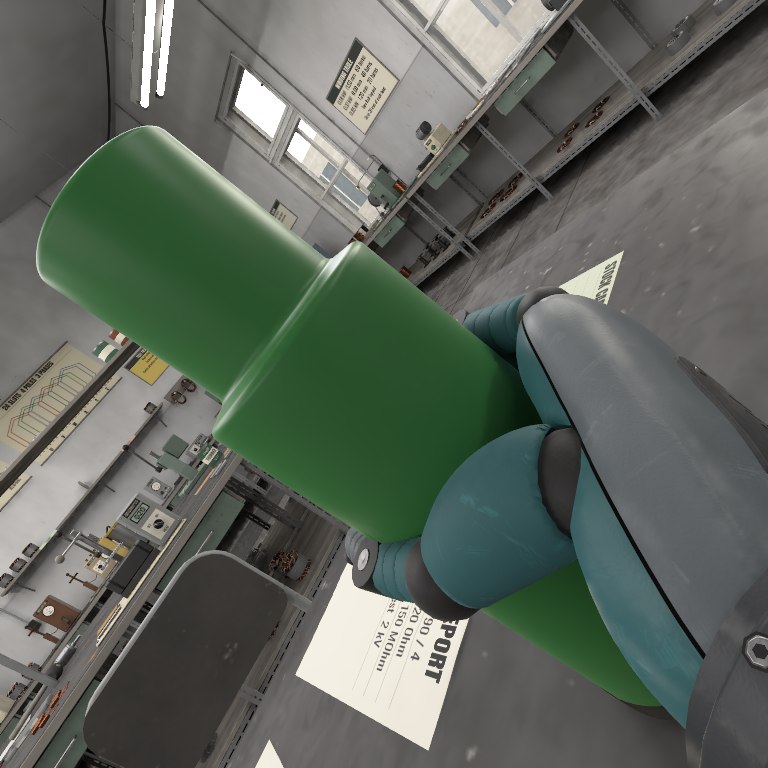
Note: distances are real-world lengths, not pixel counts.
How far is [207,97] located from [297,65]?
1286mm

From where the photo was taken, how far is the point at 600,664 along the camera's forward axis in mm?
160

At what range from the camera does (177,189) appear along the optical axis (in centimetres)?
12.1

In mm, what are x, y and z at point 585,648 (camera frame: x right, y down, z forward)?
(65, 85, 156)

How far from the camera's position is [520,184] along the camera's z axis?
3634 mm

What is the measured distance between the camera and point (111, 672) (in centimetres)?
80.4

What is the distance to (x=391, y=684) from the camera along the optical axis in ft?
1.04

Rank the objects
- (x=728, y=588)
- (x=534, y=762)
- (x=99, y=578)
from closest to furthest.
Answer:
(x=728, y=588)
(x=534, y=762)
(x=99, y=578)

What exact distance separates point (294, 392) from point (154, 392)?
19.744ft

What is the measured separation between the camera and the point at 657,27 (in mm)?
2970

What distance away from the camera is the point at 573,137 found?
323.6 centimetres

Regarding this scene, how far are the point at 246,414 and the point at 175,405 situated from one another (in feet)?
19.65

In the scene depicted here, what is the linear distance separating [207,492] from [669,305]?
202.0cm

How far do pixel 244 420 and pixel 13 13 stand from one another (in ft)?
17.61

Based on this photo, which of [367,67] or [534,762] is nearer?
[534,762]

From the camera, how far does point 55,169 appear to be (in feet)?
17.96

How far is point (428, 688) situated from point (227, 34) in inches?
211.85

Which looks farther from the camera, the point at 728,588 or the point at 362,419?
the point at 362,419

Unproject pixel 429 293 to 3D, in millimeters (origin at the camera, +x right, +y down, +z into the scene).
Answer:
(452, -900, 4802)

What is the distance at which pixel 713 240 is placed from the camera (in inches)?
13.15

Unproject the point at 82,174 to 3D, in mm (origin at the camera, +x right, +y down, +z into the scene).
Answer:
(-70, -49, 113)

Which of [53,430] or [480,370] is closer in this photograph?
[480,370]

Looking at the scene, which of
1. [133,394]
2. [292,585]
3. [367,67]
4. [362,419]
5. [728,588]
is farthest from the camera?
[133,394]
